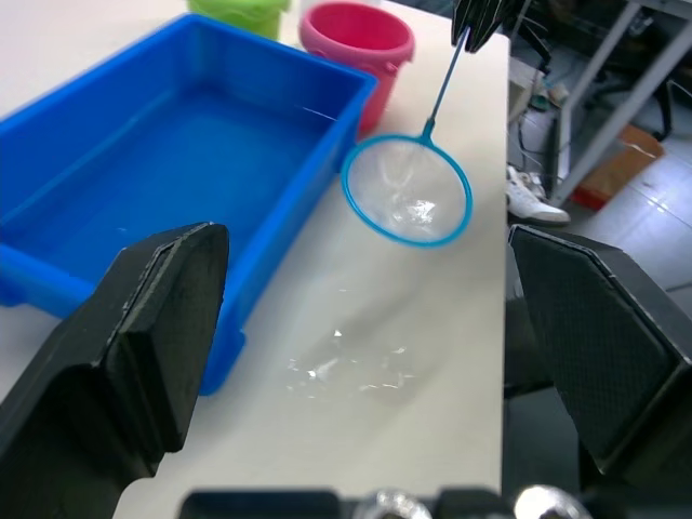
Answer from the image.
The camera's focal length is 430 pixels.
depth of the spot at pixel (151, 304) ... 2.4 in.
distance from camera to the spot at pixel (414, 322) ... 12.0 in.
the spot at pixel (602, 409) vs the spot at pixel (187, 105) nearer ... The spot at pixel (602, 409).
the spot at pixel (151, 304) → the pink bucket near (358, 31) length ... 17.9 in.
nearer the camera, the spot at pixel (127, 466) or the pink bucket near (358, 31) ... The spot at pixel (127, 466).
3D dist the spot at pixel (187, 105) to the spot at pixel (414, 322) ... 11.5 in.
